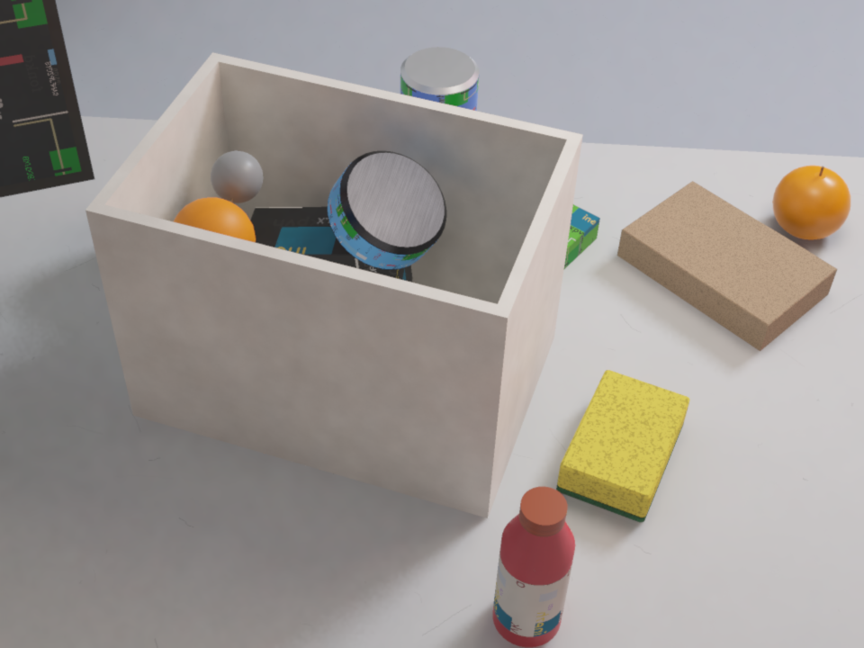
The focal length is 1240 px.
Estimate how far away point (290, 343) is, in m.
0.877
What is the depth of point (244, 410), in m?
0.952
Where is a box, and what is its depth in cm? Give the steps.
Location: (726, 264)
Edge pixels: (649, 210), (804, 313)
Span in pixels = √((804 − 649)² + (313 − 210)²) = 186 px
Physical span ≈ 16.7 cm
Depth = focal length × physical span ÷ span in pixels = 1240 × 16.7 ÷ 186 = 111.3 cm
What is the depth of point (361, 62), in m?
2.575
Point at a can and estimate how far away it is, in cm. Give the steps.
Location: (386, 210)
Edge pixels: (342, 174), (430, 247)
Span in pixels = √((430 − 342)² + (247 − 174)²) = 114 px
Physical span ≈ 8.3 cm
Depth = focal length × physical span ÷ span in pixels = 1240 × 8.3 ÷ 114 = 90.3 cm
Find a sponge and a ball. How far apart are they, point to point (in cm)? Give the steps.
Sponge: pixel (623, 445), depth ≈ 95.6 cm
Ball: pixel (237, 176), depth ≈ 93.2 cm
Gap in the image plane ≈ 35.7 cm
Depth gap = 95.6 − 93.2 = 2.4 cm
Distance = √(gap in the image plane² + depth gap²) = √(35.7² + 2.4²) = 35.8 cm
